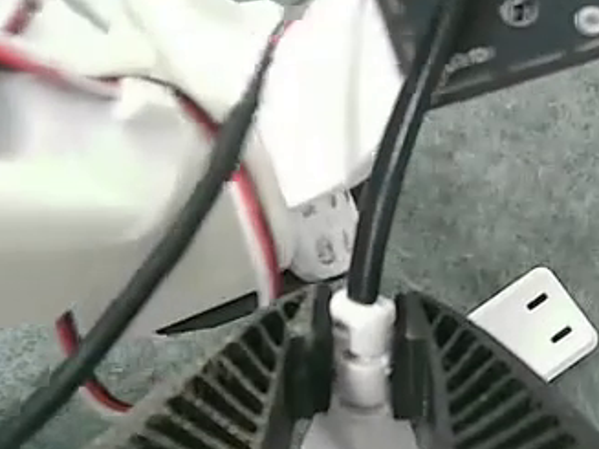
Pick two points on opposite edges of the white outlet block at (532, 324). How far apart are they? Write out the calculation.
Actual size ≈ 3.3 cm
Endpoints: (505, 287), (567, 370)
Size in pixels = √((567 − 505)² + (370 − 287)²) = 104 px
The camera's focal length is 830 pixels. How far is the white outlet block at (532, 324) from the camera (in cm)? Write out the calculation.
Distance = focal length × actual size / size in pixels = 830 × 3.3 / 104 = 26.3 cm
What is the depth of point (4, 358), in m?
0.270
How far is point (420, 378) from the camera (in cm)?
11.8
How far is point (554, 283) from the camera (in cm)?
28.4
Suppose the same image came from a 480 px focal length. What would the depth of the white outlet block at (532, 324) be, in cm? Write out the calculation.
Distance = focal length × actual size / size in pixels = 480 × 3.3 / 104 = 15.2 cm
